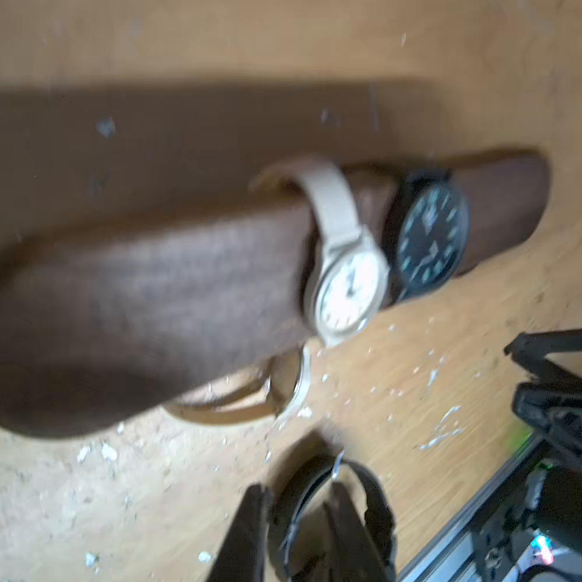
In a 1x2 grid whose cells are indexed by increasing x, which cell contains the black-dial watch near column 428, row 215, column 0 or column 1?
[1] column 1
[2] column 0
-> [1]
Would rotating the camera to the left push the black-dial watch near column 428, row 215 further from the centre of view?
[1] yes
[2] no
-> [1]
